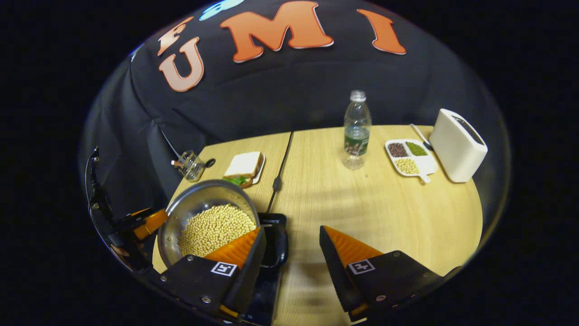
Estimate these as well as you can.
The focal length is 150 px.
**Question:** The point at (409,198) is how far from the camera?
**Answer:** 25.3 cm.

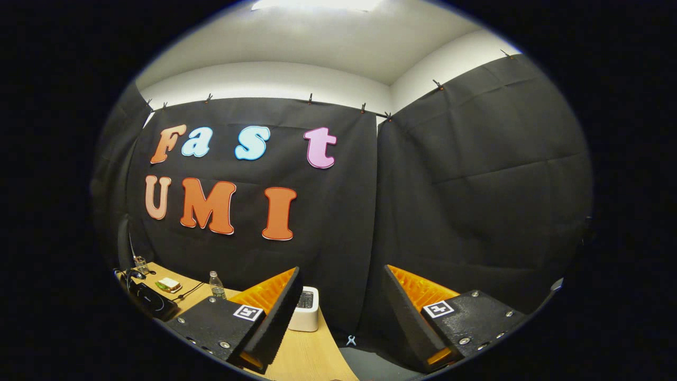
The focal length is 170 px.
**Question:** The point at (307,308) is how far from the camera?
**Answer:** 41.4 cm.

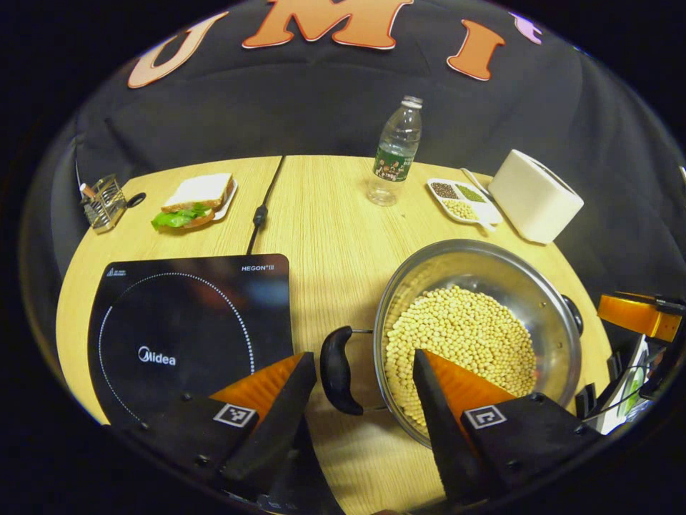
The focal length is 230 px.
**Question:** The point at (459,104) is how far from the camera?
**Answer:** 37.4 cm.

